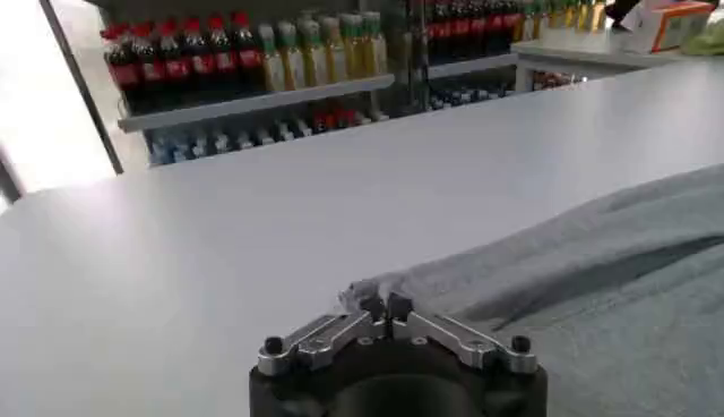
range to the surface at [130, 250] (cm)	32.1
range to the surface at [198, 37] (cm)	110.7
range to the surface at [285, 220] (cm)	34.2
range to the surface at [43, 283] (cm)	29.1
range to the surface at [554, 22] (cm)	145.8
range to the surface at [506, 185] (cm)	36.0
